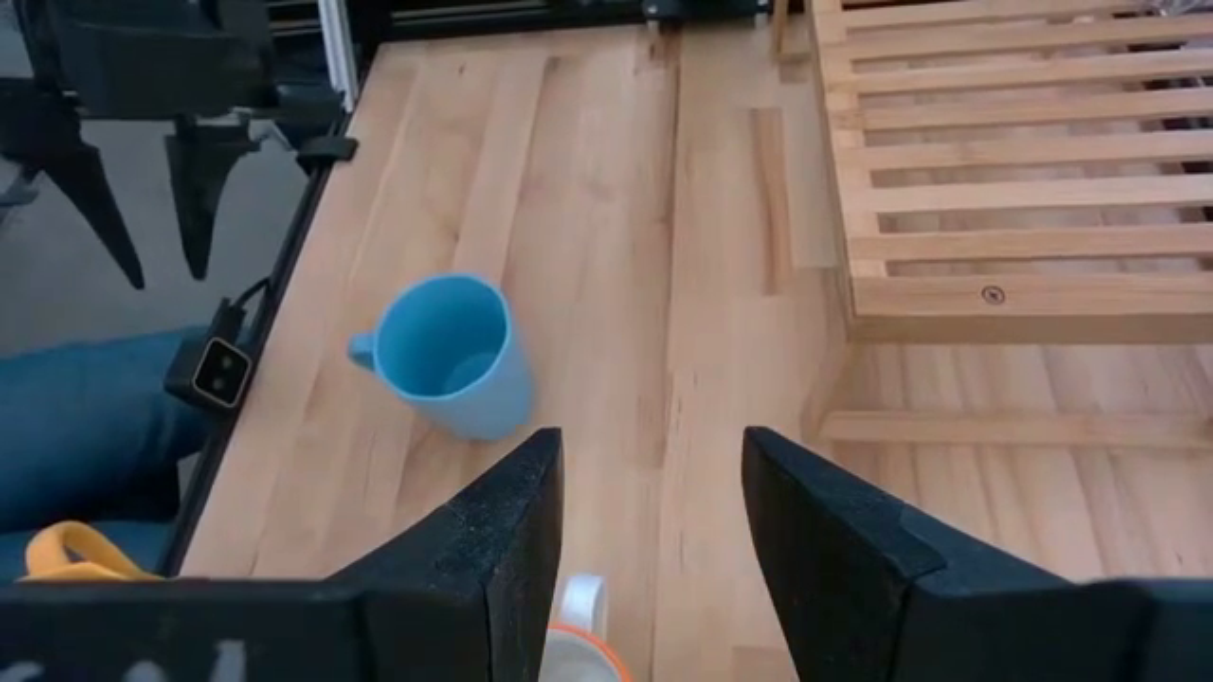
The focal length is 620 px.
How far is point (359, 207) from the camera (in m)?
0.566
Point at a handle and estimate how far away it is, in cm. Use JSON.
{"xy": [582, 599], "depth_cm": 29.6}
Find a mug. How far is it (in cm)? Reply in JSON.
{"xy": [440, 351], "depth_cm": 44.0}
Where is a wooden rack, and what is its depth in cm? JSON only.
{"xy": [1026, 237], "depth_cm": 26.9}
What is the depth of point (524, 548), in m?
0.074
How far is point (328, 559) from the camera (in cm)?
41.2
